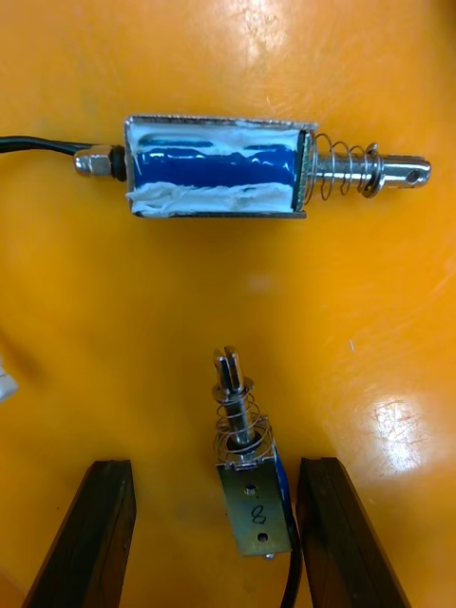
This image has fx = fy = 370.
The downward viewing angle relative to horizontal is 68°.
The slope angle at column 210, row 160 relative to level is 3°.
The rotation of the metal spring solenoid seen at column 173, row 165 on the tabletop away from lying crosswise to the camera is 2°.
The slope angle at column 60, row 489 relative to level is 0°.
